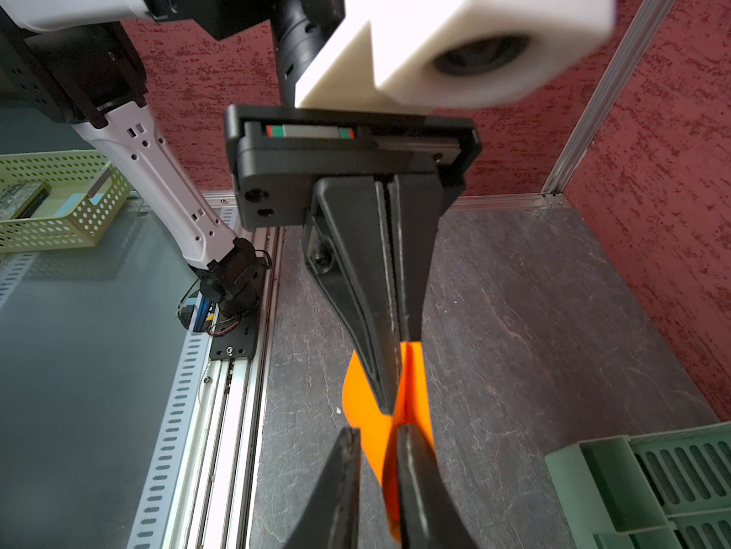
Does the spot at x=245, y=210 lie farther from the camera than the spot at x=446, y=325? no
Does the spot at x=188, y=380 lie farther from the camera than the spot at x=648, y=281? no
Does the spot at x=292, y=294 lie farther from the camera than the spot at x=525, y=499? yes
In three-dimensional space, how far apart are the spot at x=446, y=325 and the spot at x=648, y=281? 41.9 cm
